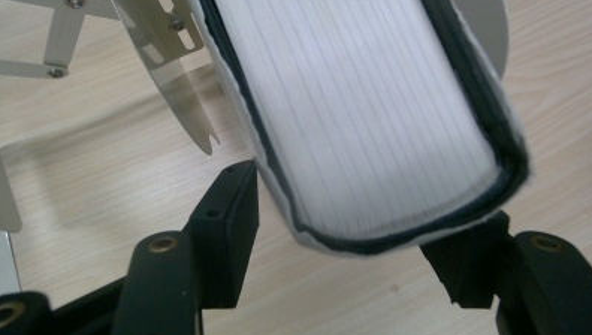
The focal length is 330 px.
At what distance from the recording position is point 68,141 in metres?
0.254

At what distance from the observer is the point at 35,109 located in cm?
25.6

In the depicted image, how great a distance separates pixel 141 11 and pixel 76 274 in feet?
0.620

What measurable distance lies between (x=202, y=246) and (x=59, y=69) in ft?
0.656

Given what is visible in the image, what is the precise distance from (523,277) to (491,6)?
0.086 metres

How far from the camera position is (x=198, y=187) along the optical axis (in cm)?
25.4

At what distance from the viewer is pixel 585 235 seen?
0.266m

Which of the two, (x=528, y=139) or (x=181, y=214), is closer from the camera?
(x=181, y=214)

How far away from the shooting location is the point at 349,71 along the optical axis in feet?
0.287

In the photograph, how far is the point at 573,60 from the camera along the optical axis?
0.959 ft

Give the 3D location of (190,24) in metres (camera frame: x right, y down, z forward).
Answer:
(-0.071, -0.097, 0.220)

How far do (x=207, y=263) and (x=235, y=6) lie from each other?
6.8 centimetres

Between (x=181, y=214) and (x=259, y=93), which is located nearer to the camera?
(x=259, y=93)

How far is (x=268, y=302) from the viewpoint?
242mm

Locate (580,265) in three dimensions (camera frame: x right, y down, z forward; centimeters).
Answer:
(5.4, 1.9, 6.0)

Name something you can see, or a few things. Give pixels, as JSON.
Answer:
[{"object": "book", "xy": [361, 103]}]

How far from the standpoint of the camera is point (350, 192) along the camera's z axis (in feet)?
0.283

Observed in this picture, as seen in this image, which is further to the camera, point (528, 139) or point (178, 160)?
point (528, 139)
